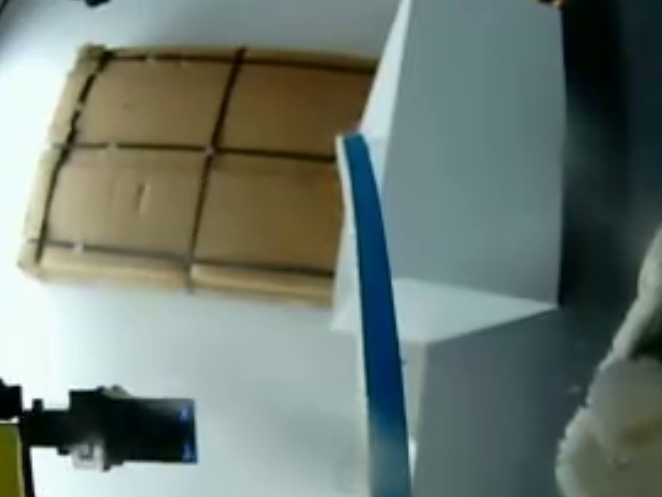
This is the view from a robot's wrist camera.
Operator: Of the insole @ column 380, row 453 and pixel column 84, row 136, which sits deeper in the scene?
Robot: My answer is pixel column 84, row 136.
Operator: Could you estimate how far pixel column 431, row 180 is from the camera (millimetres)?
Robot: 365 mm or so.
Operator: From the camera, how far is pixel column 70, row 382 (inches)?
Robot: 58.4 in or so.
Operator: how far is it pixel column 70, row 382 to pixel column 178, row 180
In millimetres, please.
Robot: Approximately 714 mm.
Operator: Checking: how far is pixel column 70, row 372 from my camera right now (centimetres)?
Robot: The depth is 149.1 cm.
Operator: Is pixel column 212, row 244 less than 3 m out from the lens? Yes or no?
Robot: Yes.
